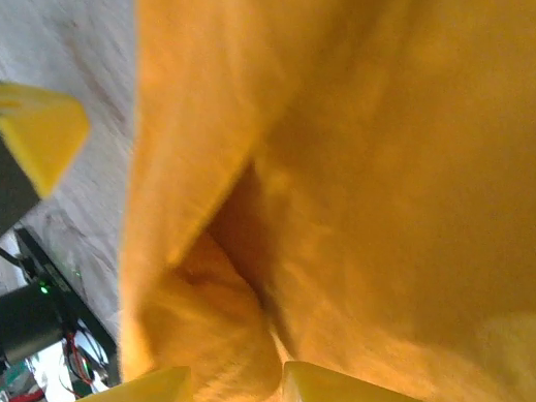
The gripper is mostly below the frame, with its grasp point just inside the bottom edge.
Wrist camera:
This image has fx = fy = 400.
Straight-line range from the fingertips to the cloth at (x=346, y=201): 0.05 m.
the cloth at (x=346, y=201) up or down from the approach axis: Up.
